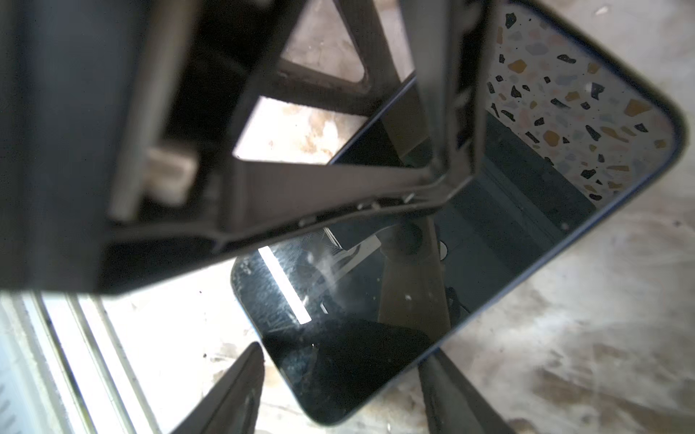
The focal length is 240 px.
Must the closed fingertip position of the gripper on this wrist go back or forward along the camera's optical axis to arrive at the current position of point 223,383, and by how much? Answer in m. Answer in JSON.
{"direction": "back", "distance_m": 0.023}

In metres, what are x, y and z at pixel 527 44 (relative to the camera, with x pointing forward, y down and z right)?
(0.083, -0.055, 0.063)

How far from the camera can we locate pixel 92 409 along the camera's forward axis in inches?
5.84

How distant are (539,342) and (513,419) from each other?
2.8 centimetres

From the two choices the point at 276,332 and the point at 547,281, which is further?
the point at 276,332

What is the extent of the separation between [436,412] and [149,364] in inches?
5.98

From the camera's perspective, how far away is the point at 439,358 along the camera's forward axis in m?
0.082

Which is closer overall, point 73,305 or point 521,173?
point 521,173

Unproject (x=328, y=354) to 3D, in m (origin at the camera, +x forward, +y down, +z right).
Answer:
(0.100, 0.054, -0.006)

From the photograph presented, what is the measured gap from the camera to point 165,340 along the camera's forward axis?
134 millimetres

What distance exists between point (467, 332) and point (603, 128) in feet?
0.253

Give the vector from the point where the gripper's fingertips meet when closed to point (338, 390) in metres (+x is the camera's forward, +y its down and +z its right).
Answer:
(0.004, 0.016, -0.001)

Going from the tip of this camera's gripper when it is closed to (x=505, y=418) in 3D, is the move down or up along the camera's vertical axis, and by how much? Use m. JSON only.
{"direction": "down", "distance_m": 0.019}

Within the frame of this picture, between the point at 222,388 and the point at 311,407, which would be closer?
the point at 222,388

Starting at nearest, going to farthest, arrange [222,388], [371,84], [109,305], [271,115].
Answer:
[222,388], [371,84], [271,115], [109,305]

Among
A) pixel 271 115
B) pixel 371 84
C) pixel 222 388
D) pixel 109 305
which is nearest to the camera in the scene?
pixel 222 388

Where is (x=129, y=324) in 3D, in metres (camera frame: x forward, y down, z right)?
(0.142, 0.060, -0.124)

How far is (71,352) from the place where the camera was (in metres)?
0.154

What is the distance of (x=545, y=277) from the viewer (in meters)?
0.087

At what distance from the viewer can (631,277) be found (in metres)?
0.080

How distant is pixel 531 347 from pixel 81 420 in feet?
0.819

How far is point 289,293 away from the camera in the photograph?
106mm

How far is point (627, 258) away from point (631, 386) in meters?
0.039

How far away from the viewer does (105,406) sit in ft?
0.477

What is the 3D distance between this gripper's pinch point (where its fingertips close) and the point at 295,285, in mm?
31

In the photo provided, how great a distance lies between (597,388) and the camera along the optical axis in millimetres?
82

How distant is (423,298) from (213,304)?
0.104 meters
